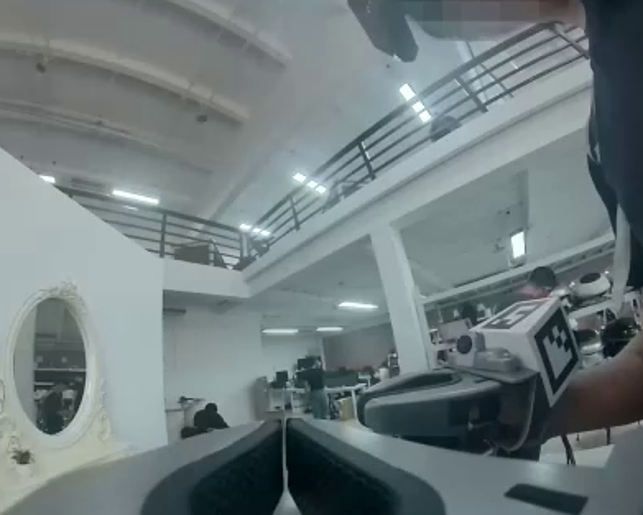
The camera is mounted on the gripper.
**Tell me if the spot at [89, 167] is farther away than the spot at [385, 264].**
yes

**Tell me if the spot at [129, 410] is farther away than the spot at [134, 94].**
no

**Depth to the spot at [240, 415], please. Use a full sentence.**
The image puts the spot at [240, 415] at a depth of 3.98 meters.

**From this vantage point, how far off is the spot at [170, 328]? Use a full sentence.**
The distance from the camera to the spot at [170, 328] is 3.74 meters.

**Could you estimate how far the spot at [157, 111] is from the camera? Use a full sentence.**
The distance from the camera to the spot at [157, 111] comes out to 3.91 meters.

